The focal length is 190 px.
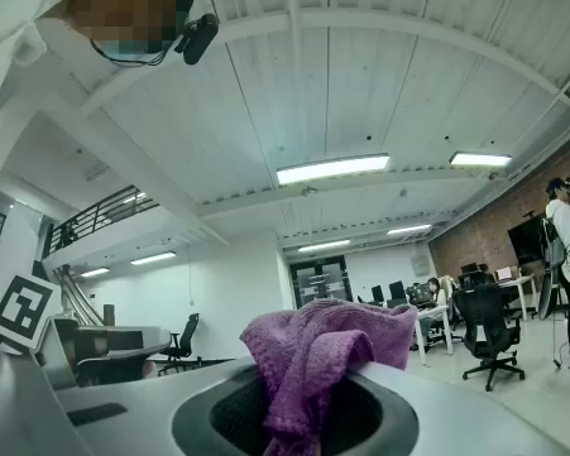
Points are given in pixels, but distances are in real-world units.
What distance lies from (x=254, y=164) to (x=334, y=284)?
3892 millimetres

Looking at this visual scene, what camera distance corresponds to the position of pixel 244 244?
3.852m

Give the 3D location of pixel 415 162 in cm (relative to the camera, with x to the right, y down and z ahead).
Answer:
(186.8, -102.7, 240.2)

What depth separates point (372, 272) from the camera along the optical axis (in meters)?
4.826

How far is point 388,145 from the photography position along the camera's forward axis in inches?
83.65

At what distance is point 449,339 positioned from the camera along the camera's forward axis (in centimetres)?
179.4

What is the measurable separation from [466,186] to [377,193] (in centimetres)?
217.1

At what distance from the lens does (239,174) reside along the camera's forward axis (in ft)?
7.851

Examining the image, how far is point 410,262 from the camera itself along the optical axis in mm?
4761

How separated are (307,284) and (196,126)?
4.409m

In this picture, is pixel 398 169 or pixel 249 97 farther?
pixel 398 169

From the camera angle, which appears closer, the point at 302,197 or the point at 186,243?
the point at 302,197

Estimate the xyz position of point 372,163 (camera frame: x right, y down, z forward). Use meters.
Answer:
(0.882, -0.689, 1.833)

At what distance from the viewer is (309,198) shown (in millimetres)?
3109

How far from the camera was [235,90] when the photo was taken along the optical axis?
1.429 meters

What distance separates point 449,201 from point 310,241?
3511mm

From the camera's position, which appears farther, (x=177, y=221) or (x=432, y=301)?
(x=177, y=221)

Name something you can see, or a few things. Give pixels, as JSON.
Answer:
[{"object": "cloth", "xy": [314, 368]}]
